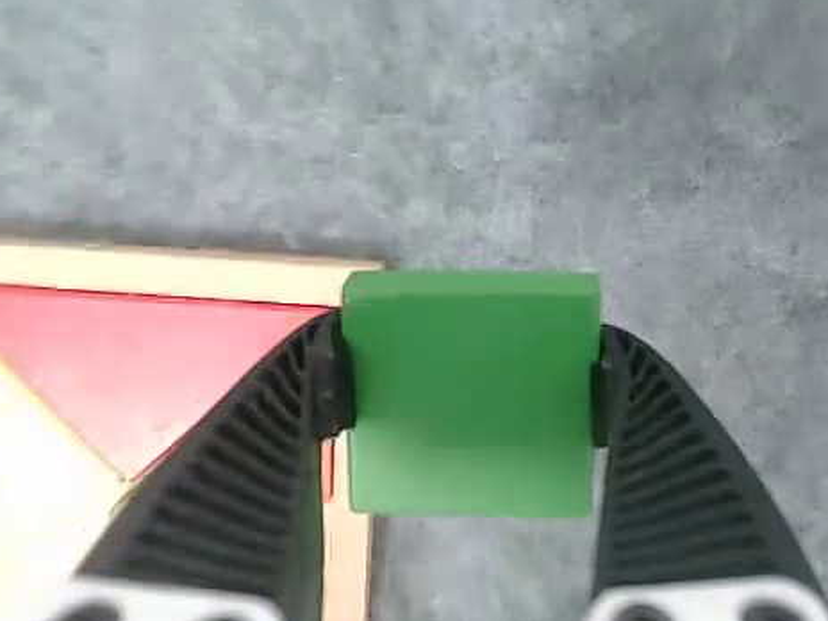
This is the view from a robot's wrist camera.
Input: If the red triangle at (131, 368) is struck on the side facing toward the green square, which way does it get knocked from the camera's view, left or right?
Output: left
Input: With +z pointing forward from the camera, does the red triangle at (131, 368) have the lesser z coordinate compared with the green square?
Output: no
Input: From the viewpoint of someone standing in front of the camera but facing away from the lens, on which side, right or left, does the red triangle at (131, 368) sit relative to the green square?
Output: left
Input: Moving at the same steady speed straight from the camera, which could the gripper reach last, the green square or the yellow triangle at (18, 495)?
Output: the yellow triangle
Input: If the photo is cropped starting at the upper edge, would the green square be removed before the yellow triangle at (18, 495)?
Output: yes
